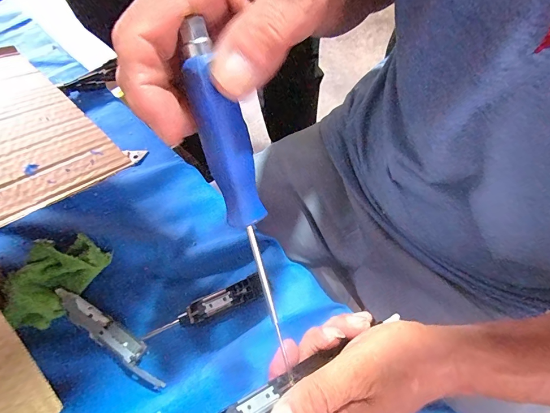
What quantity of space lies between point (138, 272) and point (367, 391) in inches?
8.48

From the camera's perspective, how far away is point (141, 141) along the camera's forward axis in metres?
0.384

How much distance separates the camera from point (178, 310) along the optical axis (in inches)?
11.63

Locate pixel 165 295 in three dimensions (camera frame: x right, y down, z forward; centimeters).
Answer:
(-9.5, 7.7, 29.9)

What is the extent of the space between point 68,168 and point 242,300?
184 millimetres

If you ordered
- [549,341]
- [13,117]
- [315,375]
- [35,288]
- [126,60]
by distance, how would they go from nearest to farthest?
[126,60] → [315,375] → [549,341] → [35,288] → [13,117]

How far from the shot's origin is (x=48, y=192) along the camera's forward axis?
0.910 ft

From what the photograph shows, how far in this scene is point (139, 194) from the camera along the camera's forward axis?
13.94 inches

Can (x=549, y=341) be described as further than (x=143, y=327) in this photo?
No

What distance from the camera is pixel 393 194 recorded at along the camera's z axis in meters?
0.361

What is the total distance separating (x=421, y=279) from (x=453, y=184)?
0.391ft

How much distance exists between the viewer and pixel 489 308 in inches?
13.46

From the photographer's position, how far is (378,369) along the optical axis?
0.625 ft

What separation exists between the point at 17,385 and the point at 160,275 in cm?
12.3

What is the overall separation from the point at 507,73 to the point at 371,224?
0.697 feet

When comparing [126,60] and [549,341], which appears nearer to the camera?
[126,60]

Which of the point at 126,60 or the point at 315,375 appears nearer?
the point at 126,60

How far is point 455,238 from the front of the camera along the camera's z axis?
0.333m

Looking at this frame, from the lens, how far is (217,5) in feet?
0.464

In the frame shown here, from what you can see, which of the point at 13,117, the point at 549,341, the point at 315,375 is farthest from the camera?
the point at 13,117

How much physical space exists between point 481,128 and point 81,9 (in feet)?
1.728

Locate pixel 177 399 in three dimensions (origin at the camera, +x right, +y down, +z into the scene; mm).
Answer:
(-71, 139, 249)

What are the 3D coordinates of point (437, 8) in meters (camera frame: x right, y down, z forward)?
(0.113, -0.137, 0.240)
